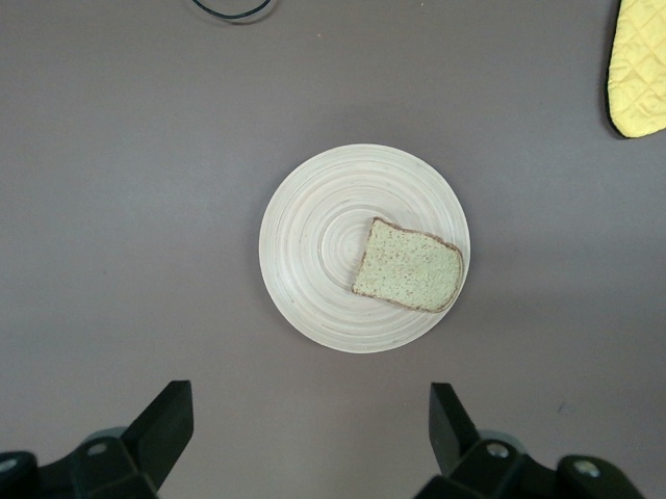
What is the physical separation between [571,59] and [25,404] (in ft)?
3.32

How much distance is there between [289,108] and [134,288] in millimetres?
371

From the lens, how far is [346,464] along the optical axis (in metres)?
0.66

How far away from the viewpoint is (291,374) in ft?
2.12

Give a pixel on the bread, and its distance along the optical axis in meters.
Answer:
(406, 266), 0.581 meters

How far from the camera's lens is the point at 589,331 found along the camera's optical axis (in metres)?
0.62

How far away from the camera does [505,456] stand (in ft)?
0.33

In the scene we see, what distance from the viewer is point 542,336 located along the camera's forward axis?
0.63 metres

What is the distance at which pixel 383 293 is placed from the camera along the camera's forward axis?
0.59 metres

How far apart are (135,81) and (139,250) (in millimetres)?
256

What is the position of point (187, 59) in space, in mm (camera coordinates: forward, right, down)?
(600, -223, -291)

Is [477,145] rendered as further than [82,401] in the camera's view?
No

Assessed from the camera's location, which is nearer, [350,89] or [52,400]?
[350,89]

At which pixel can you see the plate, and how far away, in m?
(310,250), 0.610 m

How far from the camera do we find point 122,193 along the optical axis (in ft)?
2.04

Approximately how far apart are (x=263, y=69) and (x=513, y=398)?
2.102 ft

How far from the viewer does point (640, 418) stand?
63.4 centimetres

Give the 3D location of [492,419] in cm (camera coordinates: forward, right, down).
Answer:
(64.1, 25.0, 26.5)
